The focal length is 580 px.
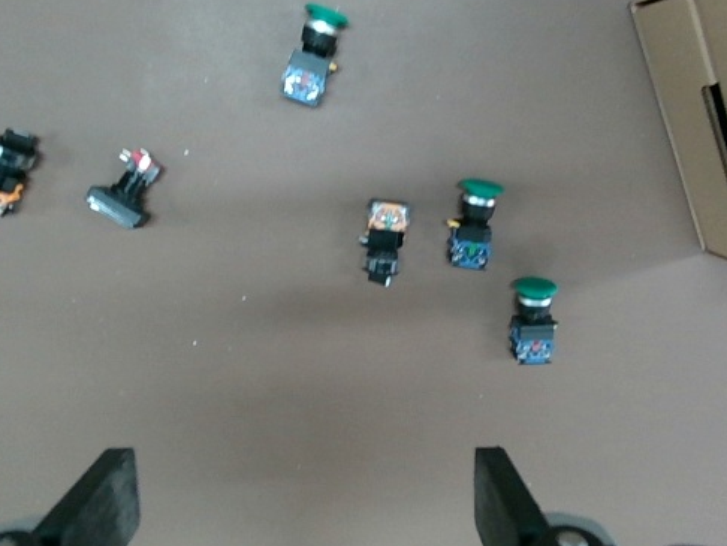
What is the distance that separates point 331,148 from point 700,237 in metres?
0.357

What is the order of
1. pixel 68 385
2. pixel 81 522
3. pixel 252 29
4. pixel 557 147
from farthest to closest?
pixel 68 385 > pixel 557 147 > pixel 252 29 > pixel 81 522

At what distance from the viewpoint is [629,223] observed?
0.553m

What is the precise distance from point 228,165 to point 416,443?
33.8 centimetres

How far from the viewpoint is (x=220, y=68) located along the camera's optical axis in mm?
495

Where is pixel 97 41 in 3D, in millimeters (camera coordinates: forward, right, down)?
(483, -229, -200)

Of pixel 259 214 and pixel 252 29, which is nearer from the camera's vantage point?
pixel 252 29

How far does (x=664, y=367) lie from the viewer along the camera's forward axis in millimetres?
597

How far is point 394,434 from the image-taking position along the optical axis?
1.974ft

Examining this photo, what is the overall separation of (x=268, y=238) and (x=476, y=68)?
241mm

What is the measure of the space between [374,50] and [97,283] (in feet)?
1.100

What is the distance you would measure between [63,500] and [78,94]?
46.3 cm

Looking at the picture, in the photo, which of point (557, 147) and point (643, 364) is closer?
point (557, 147)

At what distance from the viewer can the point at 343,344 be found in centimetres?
57.1

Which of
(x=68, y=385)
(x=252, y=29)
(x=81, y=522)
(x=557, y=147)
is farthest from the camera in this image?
(x=68, y=385)

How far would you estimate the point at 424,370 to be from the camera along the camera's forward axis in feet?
1.914

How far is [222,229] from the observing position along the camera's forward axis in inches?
21.01

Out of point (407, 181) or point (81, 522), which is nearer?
point (81, 522)

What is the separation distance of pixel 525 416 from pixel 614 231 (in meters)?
0.206

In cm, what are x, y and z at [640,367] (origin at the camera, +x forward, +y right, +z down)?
(59.5, 28.0, 9.5)

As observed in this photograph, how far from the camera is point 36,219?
52.1 centimetres

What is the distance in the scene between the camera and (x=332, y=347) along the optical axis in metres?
0.572

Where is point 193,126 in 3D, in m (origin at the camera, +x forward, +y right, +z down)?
(0.507, -0.152, -0.131)
